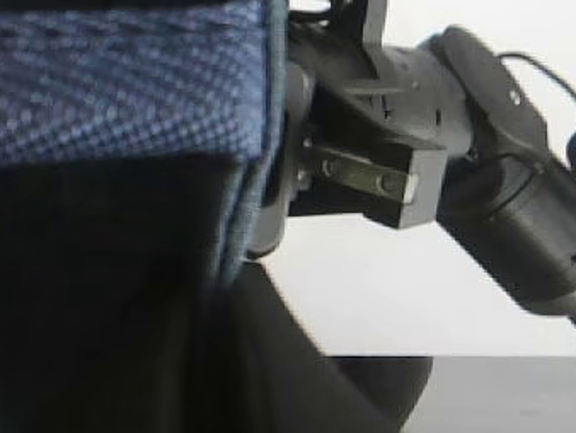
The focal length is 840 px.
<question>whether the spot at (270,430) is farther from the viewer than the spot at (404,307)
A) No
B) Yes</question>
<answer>A</answer>
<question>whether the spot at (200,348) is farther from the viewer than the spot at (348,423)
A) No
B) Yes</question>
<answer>B</answer>
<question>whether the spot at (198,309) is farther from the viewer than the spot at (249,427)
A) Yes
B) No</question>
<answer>A</answer>
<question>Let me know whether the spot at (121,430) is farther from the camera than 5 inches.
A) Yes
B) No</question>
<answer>B</answer>
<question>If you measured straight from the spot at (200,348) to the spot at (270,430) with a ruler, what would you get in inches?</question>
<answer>1 inch</answer>
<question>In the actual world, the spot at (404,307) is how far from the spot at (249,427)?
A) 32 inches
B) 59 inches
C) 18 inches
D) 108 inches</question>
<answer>A</answer>
